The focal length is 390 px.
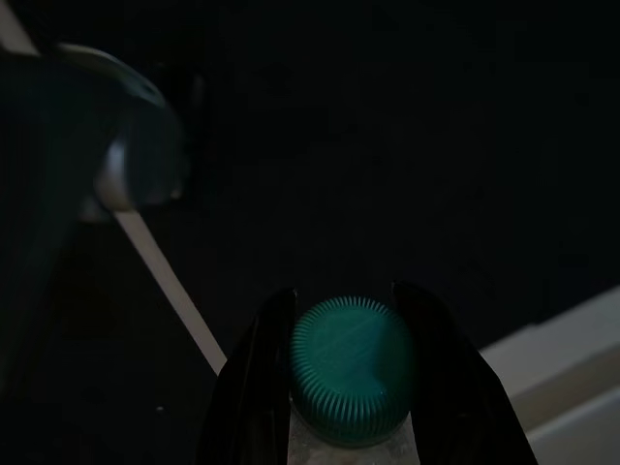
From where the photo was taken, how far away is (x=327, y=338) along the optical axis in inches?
3.28

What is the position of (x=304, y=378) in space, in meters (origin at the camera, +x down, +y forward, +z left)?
(0.030, 0.078, 0.002)

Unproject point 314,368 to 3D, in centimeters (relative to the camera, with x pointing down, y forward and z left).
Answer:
(2.8, 7.9, 0.0)

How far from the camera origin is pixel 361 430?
75mm

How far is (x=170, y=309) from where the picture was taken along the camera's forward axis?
23.93 inches

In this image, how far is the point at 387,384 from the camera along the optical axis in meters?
0.08

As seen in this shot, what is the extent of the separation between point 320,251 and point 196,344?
25.2 centimetres

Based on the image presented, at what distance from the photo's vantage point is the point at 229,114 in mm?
536

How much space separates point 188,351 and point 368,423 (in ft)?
2.06

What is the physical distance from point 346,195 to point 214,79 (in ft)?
0.82

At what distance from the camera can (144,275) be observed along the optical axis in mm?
585

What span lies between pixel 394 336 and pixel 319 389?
2.0cm

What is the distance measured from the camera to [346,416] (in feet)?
0.24

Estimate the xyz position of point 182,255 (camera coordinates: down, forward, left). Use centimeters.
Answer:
(3.8, 58.1, 19.9)

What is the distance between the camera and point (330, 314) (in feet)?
0.29

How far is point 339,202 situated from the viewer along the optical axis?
59.9 cm

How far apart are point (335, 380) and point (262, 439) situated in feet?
0.06
